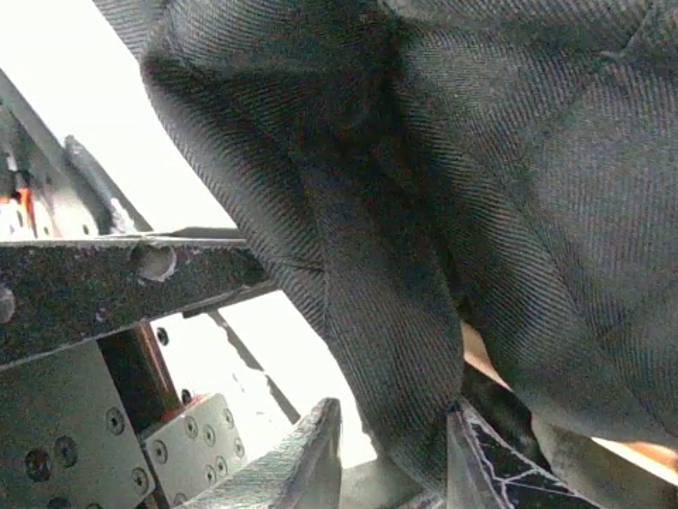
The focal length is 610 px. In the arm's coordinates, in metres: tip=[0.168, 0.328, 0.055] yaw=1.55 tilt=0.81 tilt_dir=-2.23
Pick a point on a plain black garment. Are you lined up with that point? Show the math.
Plain black garment: pixel (671, 181)
Spot straight below the gripper: (390, 407)
Offset right in the picture ≈ 0.049 m
Offset up in the picture ≈ 0.057 m
Picture right, in the arm's axes = (cos(yaw), sin(yaw)) = (cos(1.55), sin(1.55)) = (0.021, 1.000)
Picture up, in the arm's axes = (-sin(yaw), cos(yaw)) = (-1.000, 0.021)
Move = offset right * picture right + offset up * picture up = 0.049 * (0.021, 1.000) + 0.057 * (-1.000, 0.021) = (-0.056, 0.050) m
New position = tip + move = (0.168, 0.328) + (-0.056, 0.050) = (0.112, 0.378) m
Distance to move = sqrt((-0.056)^2 + 0.050^2) = 0.075 m
Lined up (within 0.02 m)? 0.075 >= 0.02, so no
